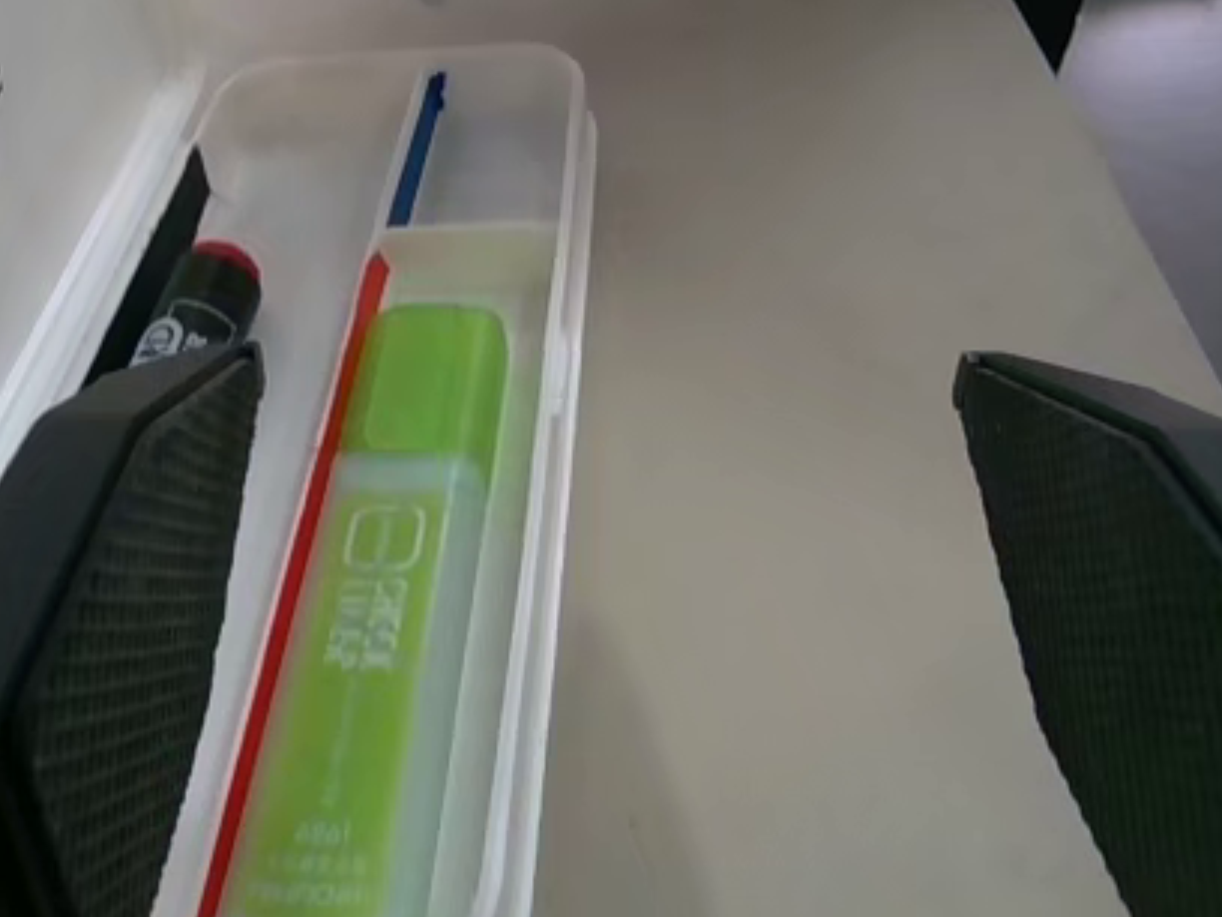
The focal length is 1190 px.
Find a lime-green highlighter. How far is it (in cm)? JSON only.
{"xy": [330, 885], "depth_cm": 13.5}
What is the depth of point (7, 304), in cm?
18.8
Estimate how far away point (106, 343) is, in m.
0.201
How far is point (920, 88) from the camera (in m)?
0.246
